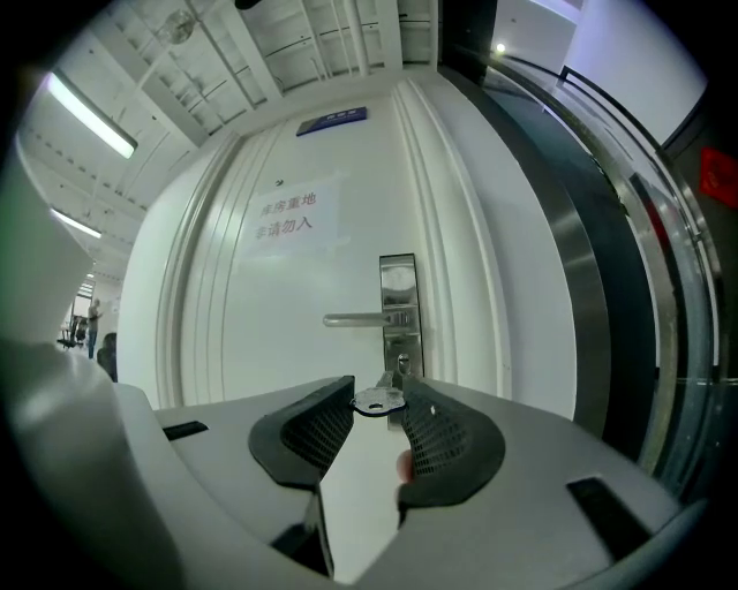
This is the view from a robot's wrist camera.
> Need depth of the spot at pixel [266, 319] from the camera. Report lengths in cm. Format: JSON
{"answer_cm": 35.9}
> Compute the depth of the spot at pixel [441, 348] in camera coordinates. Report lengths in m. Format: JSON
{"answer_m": 0.265}
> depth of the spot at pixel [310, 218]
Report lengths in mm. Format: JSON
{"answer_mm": 401}
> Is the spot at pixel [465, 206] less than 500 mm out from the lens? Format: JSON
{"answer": true}
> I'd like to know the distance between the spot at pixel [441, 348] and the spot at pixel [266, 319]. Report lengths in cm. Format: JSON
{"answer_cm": 36.4}
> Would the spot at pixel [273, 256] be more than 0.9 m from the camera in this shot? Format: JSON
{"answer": false}
